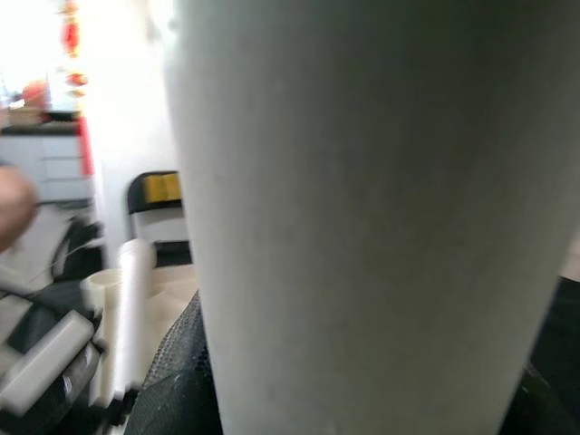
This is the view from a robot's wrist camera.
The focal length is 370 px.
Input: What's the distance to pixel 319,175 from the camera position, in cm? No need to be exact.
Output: 4cm
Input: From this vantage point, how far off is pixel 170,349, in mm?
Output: 64mm
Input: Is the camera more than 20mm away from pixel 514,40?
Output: Yes
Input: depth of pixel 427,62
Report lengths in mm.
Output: 37mm
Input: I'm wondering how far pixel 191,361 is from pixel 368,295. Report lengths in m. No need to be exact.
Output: 0.03m
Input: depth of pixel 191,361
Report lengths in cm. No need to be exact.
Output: 6cm
